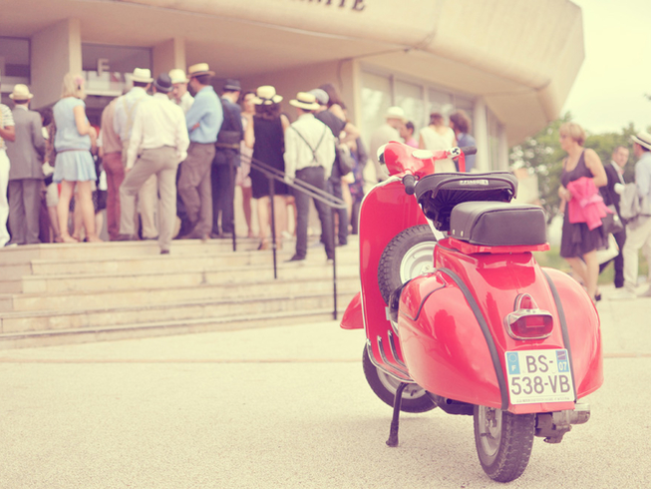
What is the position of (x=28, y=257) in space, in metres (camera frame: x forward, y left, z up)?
(8.22, 3.07, -0.14)

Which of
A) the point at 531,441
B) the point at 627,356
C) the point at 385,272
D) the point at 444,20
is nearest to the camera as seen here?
the point at 531,441

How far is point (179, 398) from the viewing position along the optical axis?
482 cm

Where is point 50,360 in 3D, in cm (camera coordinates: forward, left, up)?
(615, 213, -90)

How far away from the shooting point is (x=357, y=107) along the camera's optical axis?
15.9 metres

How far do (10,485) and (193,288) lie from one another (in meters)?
5.06

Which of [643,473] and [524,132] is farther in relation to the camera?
[524,132]

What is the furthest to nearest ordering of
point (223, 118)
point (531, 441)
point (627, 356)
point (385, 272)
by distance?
1. point (223, 118)
2. point (627, 356)
3. point (385, 272)
4. point (531, 441)

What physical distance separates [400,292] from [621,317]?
16.8 ft

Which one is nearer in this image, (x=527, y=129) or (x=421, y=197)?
(x=421, y=197)

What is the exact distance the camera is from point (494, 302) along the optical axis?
2927 mm

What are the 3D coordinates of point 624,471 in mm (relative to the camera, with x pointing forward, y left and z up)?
(3208, -1198, -908)

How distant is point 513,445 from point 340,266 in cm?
710

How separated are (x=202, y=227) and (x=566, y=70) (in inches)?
642

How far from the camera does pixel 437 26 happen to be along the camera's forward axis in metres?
14.9

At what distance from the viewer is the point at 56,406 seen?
15.3 ft

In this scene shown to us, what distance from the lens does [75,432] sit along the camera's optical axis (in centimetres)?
405

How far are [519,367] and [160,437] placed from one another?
1922 millimetres

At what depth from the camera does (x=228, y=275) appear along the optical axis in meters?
8.75

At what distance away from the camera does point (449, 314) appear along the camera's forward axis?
3003 millimetres

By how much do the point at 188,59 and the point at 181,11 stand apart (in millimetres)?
3158

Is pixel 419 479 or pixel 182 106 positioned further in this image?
pixel 182 106

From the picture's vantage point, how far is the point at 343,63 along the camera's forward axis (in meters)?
15.8
